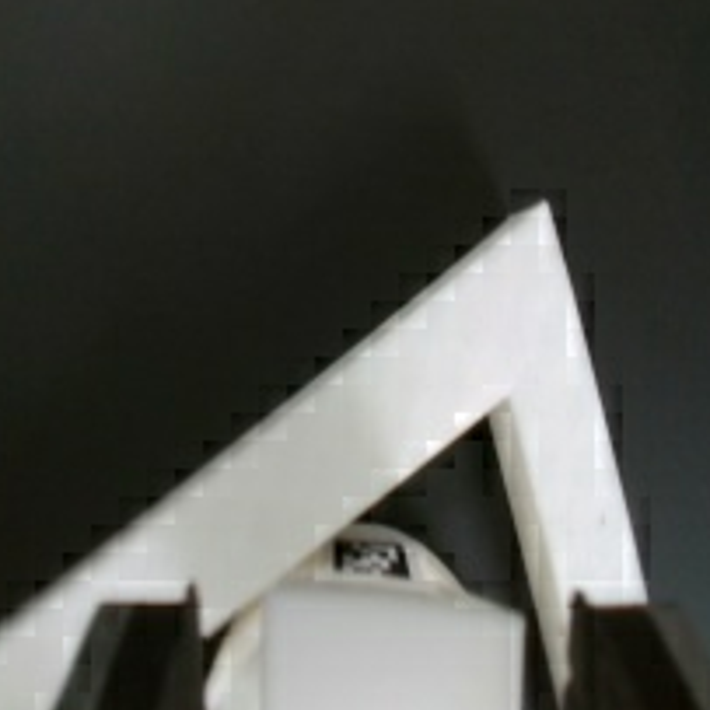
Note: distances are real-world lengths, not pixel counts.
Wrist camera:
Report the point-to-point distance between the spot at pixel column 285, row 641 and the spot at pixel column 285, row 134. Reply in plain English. Straight-line distance, the spot at pixel column 285, row 641 to the spot at pixel column 285, row 134: 9.5 cm.
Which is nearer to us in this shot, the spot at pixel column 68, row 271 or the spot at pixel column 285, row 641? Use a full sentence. Comparing how far the spot at pixel column 68, row 271 and the spot at pixel column 285, row 641 are from the camera, the nearer is the spot at pixel column 285, row 641.
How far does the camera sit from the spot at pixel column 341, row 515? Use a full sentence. Looking through the camera, the spot at pixel column 341, row 515 is about 13.6 cm away.
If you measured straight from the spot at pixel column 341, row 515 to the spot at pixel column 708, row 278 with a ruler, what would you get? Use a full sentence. As the crow flies, the spot at pixel column 341, row 515 to the spot at pixel column 708, row 278 is 11.9 cm.
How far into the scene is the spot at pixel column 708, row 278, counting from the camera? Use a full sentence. The estimated depth of the spot at pixel column 708, row 278 from the camera is 16.7 cm.
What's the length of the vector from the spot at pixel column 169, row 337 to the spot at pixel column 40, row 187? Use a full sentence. The distance separating the spot at pixel column 169, row 337 and the spot at pixel column 40, row 187 is roughly 4.4 cm.
